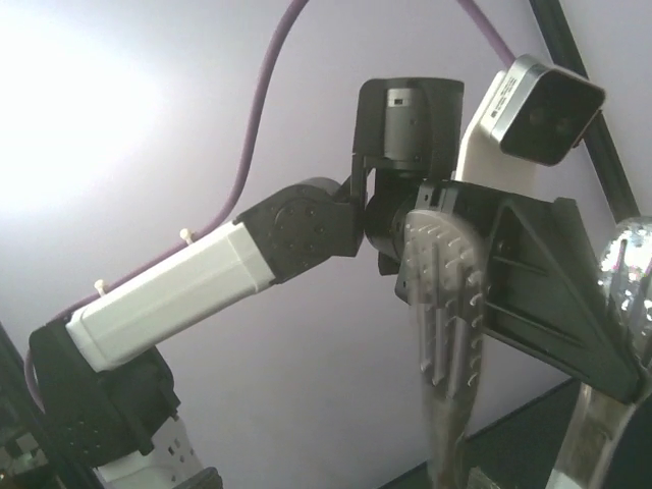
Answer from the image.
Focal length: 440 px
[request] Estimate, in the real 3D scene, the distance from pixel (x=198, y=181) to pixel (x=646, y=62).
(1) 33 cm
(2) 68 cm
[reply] 2
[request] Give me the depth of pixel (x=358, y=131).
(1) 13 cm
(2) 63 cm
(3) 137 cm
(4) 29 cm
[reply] 4
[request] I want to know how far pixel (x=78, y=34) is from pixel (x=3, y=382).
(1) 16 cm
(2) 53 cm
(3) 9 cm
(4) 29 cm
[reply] 2
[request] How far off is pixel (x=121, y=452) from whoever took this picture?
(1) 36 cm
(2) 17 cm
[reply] 1
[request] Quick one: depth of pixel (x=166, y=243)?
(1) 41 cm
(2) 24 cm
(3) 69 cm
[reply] 3
